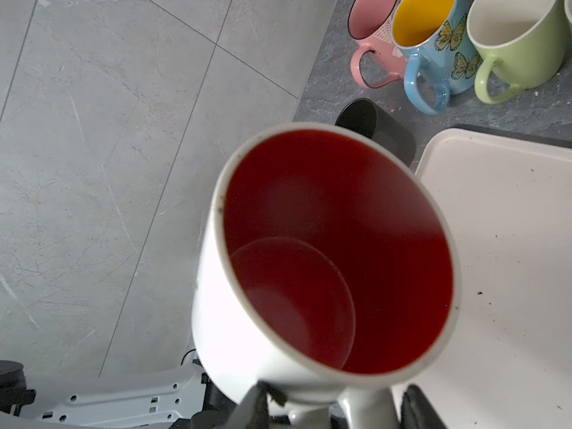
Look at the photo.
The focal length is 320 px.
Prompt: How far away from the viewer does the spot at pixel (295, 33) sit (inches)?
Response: Close to 29.6 in.

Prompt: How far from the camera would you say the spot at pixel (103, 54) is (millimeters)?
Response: About 600 mm from the camera.

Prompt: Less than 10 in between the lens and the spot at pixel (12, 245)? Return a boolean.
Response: false

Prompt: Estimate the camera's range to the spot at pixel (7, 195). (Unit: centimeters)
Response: 60.0 cm from the camera.

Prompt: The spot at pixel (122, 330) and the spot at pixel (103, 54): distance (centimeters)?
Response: My estimate is 51.9 cm.

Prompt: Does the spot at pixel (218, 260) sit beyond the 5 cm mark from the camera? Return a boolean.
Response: true

